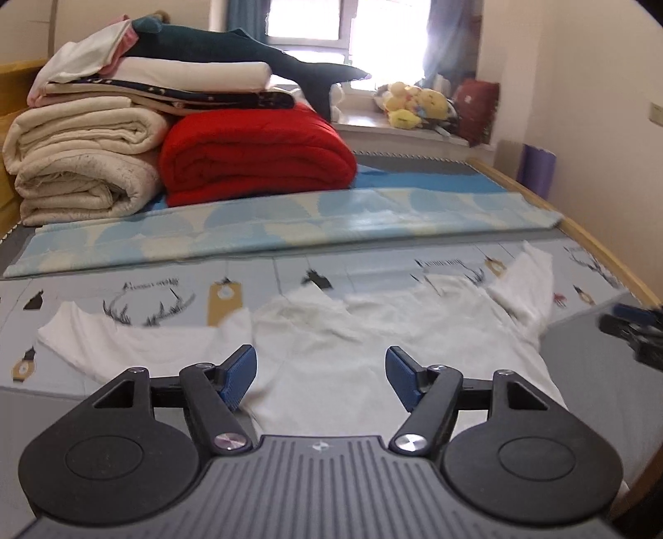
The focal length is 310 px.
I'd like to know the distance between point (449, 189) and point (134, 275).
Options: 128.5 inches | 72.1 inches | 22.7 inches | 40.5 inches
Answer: 40.5 inches
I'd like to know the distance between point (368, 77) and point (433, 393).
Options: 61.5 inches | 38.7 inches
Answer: 38.7 inches
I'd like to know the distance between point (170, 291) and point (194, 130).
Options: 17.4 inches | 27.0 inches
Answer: 17.4 inches
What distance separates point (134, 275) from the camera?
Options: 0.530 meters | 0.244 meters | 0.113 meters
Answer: 0.530 meters
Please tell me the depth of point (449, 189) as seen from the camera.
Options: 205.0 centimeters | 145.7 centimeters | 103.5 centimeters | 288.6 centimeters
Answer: 103.5 centimeters
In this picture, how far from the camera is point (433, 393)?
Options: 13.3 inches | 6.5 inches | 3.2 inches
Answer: 3.2 inches
